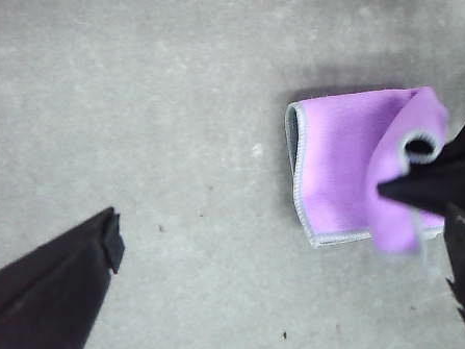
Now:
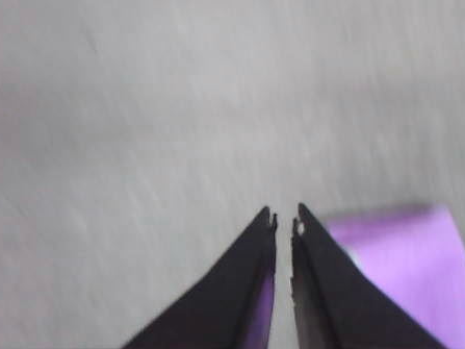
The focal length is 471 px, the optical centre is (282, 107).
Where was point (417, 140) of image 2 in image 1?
[402, 7]
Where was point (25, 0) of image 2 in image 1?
out of view
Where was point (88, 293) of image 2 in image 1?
[28, 171]
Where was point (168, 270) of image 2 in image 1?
[120, 146]
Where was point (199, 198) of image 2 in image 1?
[153, 67]
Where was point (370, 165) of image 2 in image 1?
[349, 34]
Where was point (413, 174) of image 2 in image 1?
[394, 46]
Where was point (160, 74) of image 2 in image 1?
out of view
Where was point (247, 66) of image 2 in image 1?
out of view
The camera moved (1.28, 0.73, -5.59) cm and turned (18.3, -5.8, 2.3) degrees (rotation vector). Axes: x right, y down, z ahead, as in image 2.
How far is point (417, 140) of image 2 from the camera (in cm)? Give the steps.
Same point in image 1: (402, 7)
Lens distortion: small
Without the rotation = (402, 7) rotated by (-18.3, 5.8, -2.3) degrees = (451, 153)
Parallax in x = 451 - 417 = 34 px
Pixels from centre = 451 - 282 = 169 px
Depth = (focal length * move right - pixels from centre * move ahead) / parallax = (471 * 1.28 - 169 * (-5.59)) / 34 = (602.88 - (-944.71)) / 34 = 1547.59 / 34 = 45.5 cm
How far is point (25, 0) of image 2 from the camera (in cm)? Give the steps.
Same point in image 1: out of view, so can't triangulate
Depth by eye ~ 41.0 cm
